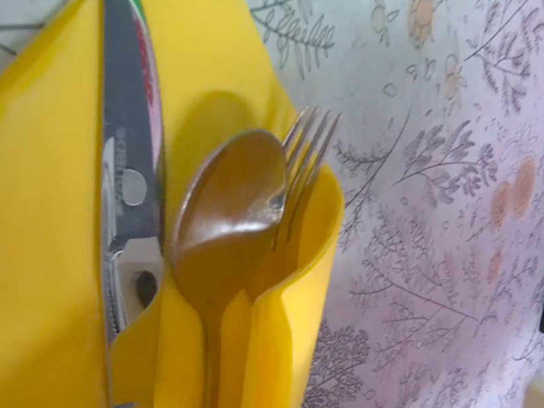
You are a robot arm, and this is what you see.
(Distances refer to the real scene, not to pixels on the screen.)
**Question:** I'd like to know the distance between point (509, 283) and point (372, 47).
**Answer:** 0.232 meters

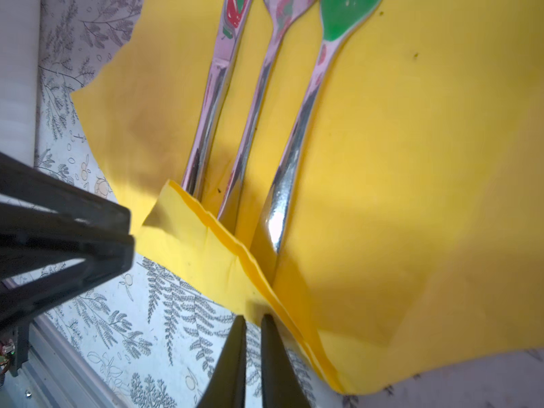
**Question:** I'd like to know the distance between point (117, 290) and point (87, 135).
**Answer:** 0.106 meters

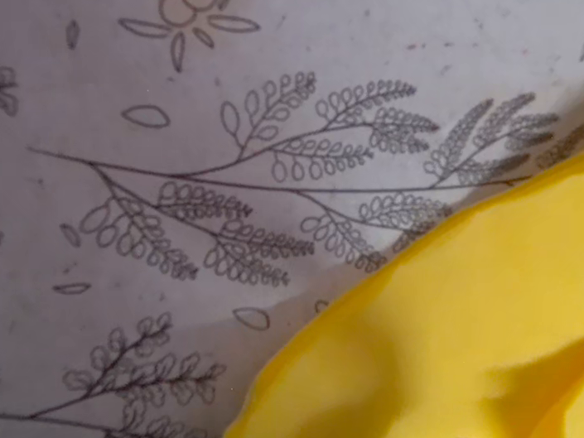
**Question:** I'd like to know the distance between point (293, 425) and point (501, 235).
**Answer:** 0.049 meters

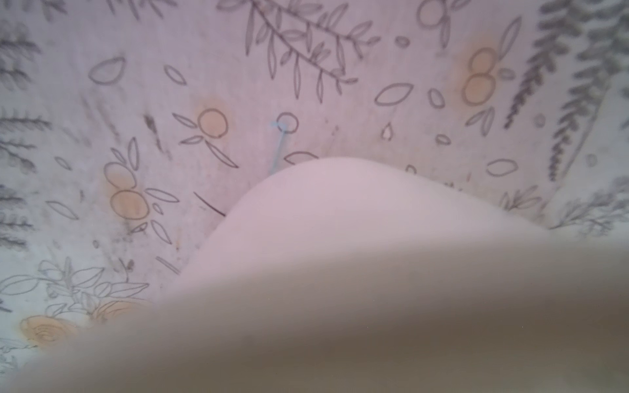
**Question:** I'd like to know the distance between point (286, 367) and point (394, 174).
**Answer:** 0.087 meters

